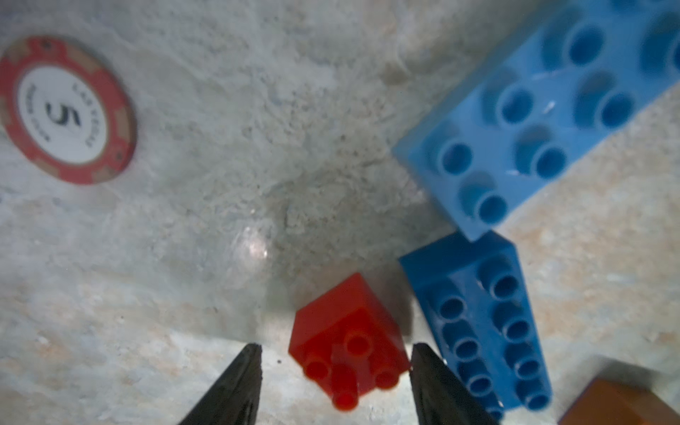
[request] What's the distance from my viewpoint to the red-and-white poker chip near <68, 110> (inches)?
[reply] 2.9 inches
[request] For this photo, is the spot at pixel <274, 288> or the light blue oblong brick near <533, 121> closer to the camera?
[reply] The light blue oblong brick near <533, 121>
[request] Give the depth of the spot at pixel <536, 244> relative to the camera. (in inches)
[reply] 3.6 inches
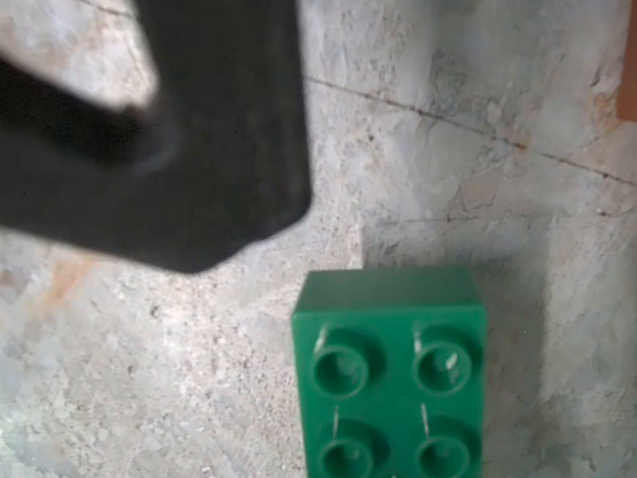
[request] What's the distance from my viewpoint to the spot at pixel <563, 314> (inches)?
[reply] 4.7 inches
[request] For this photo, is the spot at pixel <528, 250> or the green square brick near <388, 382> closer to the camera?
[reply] The green square brick near <388, 382>
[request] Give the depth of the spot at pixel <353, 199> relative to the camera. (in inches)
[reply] 4.6 inches
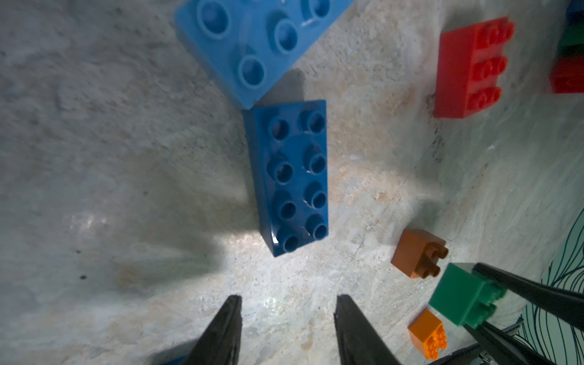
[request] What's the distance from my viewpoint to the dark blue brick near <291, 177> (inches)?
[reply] 3.3 inches
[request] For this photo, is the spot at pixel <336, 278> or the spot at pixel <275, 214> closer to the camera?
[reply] The spot at pixel <275, 214>
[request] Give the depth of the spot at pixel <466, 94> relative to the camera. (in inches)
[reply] 5.0 inches
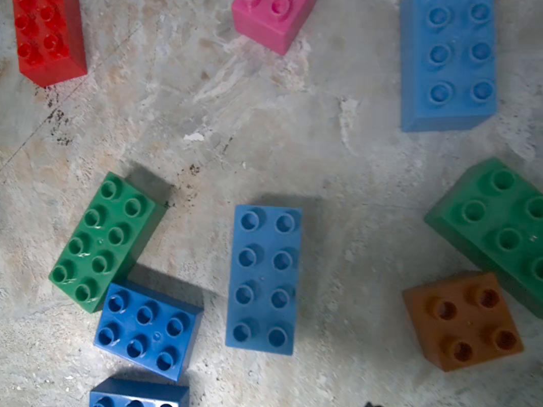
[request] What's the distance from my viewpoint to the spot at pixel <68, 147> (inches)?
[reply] 7.4 inches
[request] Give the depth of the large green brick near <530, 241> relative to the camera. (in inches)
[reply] 6.6 inches
